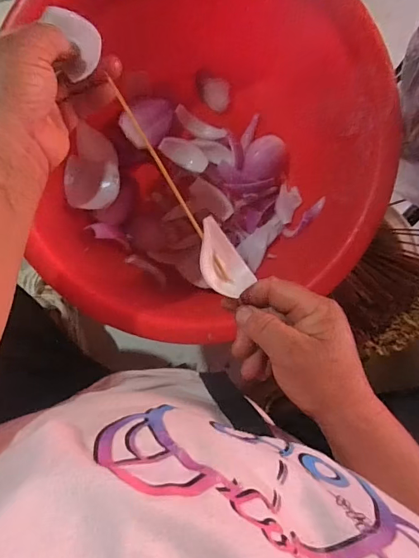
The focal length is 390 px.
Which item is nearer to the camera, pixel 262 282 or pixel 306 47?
pixel 262 282

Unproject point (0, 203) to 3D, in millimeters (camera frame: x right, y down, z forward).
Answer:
(-133, -48, 250)

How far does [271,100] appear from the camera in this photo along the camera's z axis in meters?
0.441

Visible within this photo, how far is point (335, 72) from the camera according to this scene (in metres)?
0.377

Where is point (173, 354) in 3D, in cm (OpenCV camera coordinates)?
(-6.3, 13.2, 68.7)

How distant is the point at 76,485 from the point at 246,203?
37.4cm

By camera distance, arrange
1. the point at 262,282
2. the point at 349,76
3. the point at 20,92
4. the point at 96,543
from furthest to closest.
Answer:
the point at 349,76 → the point at 262,282 → the point at 20,92 → the point at 96,543

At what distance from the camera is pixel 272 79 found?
0.424 meters

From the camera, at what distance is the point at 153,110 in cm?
43.9

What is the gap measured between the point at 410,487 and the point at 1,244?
1.035ft

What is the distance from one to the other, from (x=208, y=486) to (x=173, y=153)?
1.218ft

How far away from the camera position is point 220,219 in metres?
0.446

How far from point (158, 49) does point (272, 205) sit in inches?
8.10

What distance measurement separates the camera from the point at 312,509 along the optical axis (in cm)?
16.9

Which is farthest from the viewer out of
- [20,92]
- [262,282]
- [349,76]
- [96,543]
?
[349,76]

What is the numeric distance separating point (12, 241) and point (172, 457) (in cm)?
18.3

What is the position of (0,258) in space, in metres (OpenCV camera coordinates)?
(-0.135, -0.014, 0.255)

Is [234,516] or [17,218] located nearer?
[234,516]

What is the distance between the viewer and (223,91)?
17.48 inches

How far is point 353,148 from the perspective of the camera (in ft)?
1.262

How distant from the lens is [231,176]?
0.458m

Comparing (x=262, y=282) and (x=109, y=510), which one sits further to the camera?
(x=262, y=282)

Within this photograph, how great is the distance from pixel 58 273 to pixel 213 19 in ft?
0.962
